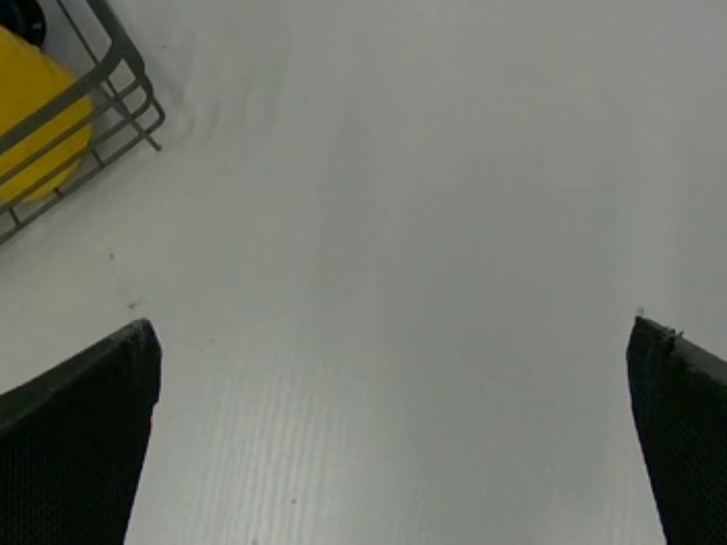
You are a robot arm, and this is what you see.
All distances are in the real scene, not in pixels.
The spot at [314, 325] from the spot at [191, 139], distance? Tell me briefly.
Approximately 140 mm.
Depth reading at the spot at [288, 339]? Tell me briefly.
It's about 446 mm away.
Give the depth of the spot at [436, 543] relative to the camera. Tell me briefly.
The camera is 405 mm from the spot at [436, 543].
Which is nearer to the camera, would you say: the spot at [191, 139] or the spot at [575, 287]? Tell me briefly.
That would be the spot at [575, 287].
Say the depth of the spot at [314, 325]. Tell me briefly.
I'd say 444 mm.
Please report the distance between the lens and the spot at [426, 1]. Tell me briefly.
Looks like 473 mm.
